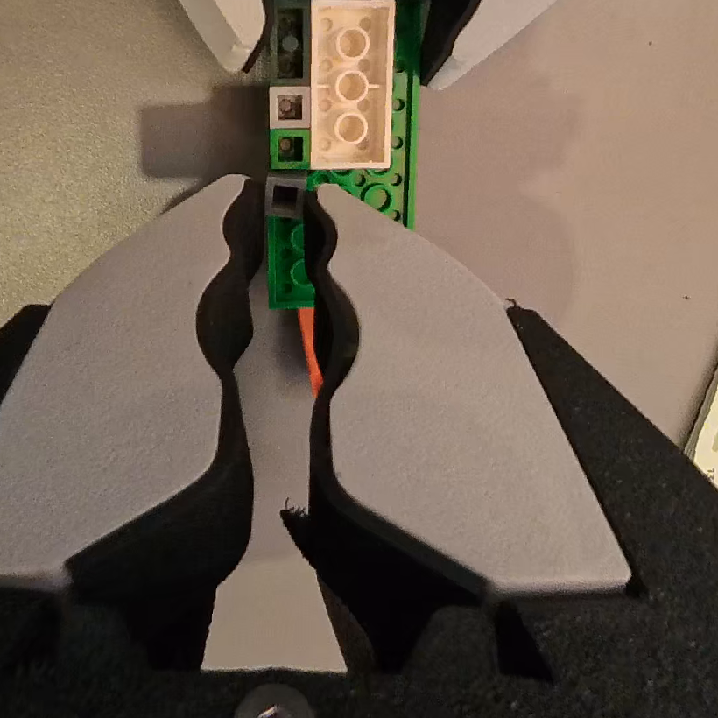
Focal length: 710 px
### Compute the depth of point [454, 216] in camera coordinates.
about 16.9 centimetres

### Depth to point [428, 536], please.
about 7.1 centimetres

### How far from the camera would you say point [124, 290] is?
about 9.4 centimetres

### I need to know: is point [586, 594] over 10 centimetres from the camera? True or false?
false

